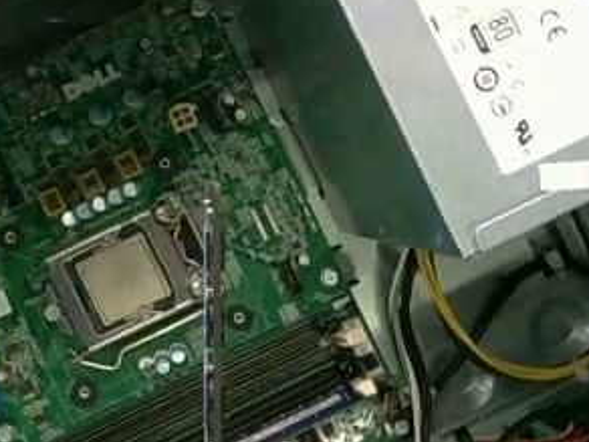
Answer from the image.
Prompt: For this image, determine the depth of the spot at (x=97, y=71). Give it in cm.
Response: 34.0 centimeters

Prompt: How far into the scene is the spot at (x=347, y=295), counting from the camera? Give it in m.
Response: 0.361 meters

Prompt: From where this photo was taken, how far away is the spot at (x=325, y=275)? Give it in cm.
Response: 35.7 centimeters

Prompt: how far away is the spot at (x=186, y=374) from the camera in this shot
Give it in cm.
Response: 34.8 centimeters

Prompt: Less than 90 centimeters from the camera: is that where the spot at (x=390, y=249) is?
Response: Yes

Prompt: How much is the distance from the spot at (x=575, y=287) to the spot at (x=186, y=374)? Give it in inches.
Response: 7.1 inches

